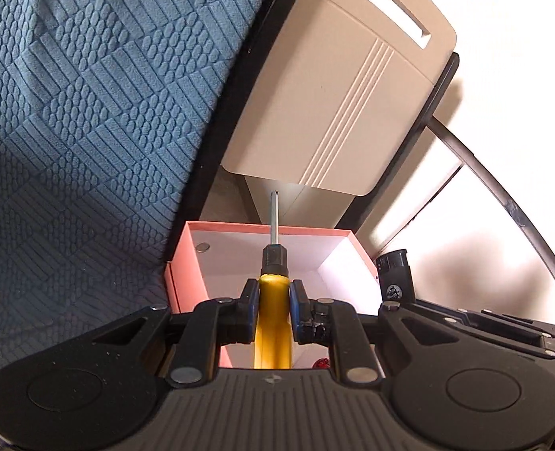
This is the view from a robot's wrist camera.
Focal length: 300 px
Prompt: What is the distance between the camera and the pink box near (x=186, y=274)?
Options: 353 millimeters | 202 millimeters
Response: 353 millimeters

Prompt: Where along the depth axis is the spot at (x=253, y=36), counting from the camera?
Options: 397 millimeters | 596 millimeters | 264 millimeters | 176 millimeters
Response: 264 millimeters

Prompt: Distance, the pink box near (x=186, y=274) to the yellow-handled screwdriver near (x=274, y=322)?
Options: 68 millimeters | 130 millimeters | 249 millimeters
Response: 249 millimeters

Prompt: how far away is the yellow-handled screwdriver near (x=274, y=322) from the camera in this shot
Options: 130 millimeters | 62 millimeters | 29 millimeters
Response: 130 millimeters

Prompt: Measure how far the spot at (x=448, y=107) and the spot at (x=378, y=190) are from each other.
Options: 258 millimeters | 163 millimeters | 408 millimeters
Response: 258 millimeters

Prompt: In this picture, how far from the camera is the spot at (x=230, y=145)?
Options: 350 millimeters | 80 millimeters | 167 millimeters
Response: 350 millimeters

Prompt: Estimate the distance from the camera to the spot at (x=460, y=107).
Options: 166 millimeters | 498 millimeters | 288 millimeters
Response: 498 millimeters

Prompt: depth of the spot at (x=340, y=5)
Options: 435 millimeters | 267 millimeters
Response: 267 millimeters

